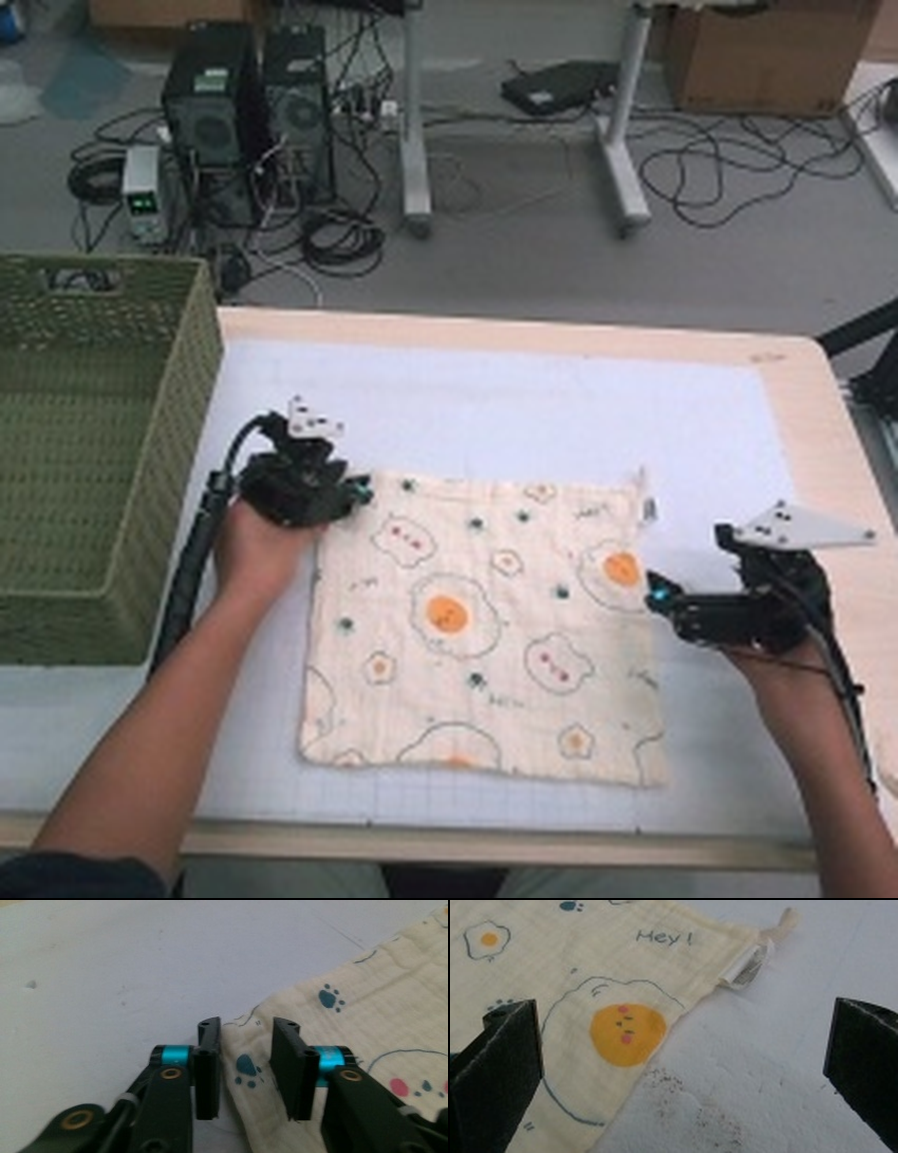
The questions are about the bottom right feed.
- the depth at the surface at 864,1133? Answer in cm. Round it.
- 15 cm
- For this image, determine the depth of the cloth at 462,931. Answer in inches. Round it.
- 8 in
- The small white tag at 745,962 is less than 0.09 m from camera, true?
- nope
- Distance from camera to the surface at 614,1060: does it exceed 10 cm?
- yep
